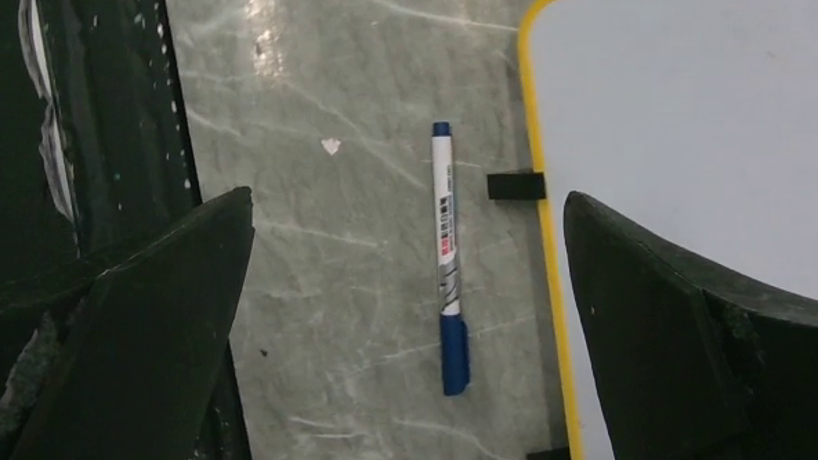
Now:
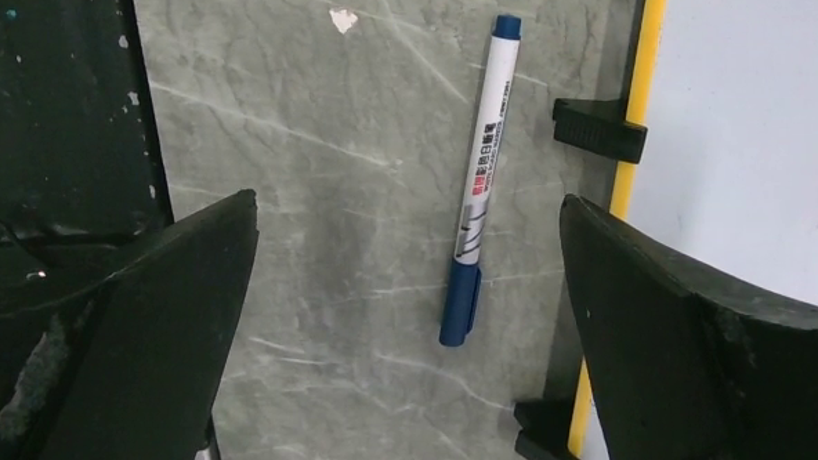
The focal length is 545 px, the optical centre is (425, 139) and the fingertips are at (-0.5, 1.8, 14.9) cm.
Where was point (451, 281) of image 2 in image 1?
[443, 335]
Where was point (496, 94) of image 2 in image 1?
[442, 175]
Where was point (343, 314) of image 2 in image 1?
[362, 383]
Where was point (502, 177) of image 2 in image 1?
[465, 242]
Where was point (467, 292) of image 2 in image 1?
[457, 340]
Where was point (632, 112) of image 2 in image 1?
[535, 166]
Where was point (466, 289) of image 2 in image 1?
[455, 337]
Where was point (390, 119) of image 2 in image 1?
[373, 210]
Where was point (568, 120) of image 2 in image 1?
[494, 182]
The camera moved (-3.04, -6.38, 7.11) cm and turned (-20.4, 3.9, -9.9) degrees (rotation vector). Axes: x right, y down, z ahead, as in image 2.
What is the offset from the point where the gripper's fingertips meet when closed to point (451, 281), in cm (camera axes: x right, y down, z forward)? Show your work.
Match in image 1: (443, 335)
Lens distortion: small
Corrected for the turn = (443, 335) rotated by (20.4, -3.9, 9.9) degrees = (390, 131)
Disparity in y = 131 - 281 = -150 px
Pixels from centre = 131 - 139 = -8 px
Depth = (focal length · move down - pixels from centre · move ahead) / disparity = (545 · (-6.38) - (-8) · 7.11) / (-150) = (-3477.1 - (-56.88)) / (-150) = -3420.22 / (-150) = 22.8 cm
Right of the camera = (x - centre x) · depth / focal length = (451 - 425) · 22.8 / 545 = 1.1 cm
Down from the camera = (y - centre y) · depth / focal length = (281 - 139) · 22.8 / 545 = 5.9 cm
From the fingertips = (right, down, depth) - fingertips = (1.1, 5.9, 22.8) - (-0.5, 1.8, 14.9) = (1.6, 4.1, 7.9) cm
Between the fingers? no
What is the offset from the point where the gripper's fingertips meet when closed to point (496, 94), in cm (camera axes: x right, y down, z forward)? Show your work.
Match in image 1: (442, 175)
Lens distortion: small
Corrected for the turn = (442, 175) rotated by (20.4, -3.9, 9.9) degrees = (415, -24)
Disparity in y = -24 - 94 = -118 px
Pixels from centre = -24 - 139 = -163 px
Depth = (focal length · move down - pixels from centre · move ahead) / disparity = (545 · (-6.38) - (-163) · 7.11) / (-118) = (-3477.1 - (-1158.93)) / (-118) = -2318.17 / (-118) = 19.6 cm
Right of the camera = (x - centre x) · depth / focal length = (496 - 425) · 19.6 / 545 = 2.6 cm
Down from the camera = (y - centre y) · depth / focal length = (94 - 139) · 19.6 / 545 = -1.6 cm
From the fingertips = (right, down, depth) - fingertips = (2.6, -1.6, 19.6) - (-0.5, 1.8, 14.9) = (3.1, -3.4, 4.7) cm
Between the fingers? no
